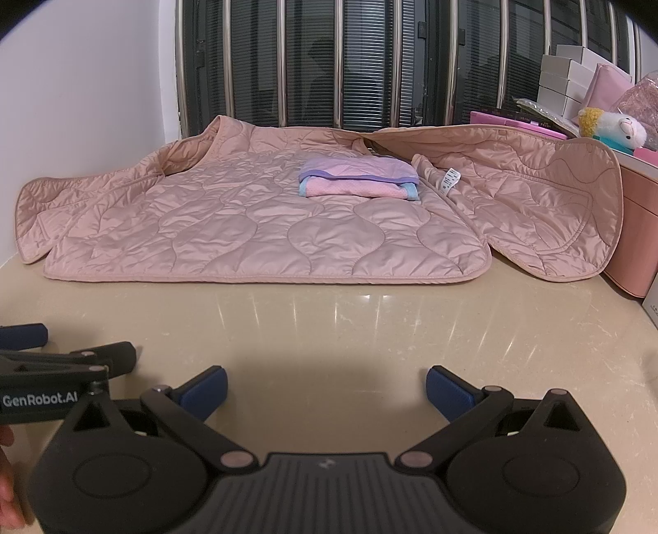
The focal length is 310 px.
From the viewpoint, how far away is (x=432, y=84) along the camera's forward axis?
62.8cm

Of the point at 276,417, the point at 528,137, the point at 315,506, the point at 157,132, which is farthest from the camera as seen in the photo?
the point at 157,132

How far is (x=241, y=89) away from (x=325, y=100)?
8.56 inches

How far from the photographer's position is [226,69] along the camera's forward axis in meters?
0.561

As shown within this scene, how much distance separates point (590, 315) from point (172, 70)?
1057 millimetres

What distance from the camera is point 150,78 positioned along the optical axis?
59.6 centimetres

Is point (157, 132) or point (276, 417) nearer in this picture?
point (276, 417)

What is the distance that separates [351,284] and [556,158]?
0.379m

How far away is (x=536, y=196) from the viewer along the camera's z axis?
343 millimetres

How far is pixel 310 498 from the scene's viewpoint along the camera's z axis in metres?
0.045

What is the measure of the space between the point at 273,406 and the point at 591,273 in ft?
1.102

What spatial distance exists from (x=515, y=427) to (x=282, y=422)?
10.4 centimetres

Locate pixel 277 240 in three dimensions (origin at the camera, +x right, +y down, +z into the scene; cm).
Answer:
(-4.7, -5.1, 27.1)

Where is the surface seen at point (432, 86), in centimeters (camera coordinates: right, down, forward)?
(26.9, -55.2, 63.2)

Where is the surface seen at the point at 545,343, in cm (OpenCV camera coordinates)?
(15.3, 3.3, 17.7)

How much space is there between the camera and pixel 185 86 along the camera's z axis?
0.591 meters

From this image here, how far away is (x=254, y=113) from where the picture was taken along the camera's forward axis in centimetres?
65.8

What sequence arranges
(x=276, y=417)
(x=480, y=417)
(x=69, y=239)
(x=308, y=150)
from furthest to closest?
(x=308, y=150) → (x=69, y=239) → (x=276, y=417) → (x=480, y=417)

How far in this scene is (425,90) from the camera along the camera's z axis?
641 mm

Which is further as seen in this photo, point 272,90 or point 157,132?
point 157,132

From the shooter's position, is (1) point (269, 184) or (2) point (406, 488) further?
(1) point (269, 184)

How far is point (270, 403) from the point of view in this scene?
14.7 cm

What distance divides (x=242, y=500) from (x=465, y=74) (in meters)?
0.830
